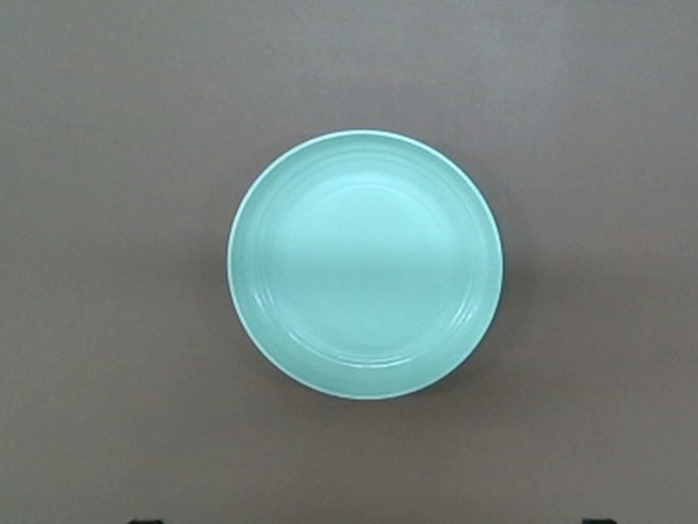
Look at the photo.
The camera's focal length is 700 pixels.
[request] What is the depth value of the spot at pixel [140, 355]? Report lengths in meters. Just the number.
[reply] 0.565
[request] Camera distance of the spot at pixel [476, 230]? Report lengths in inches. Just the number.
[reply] 19.9
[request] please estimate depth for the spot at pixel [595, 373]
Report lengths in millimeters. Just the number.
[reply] 528
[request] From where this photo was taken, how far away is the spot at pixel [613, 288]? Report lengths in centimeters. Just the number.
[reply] 51.4
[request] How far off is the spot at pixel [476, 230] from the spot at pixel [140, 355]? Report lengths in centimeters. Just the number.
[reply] 27.9
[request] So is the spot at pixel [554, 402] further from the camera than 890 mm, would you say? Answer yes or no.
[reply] no
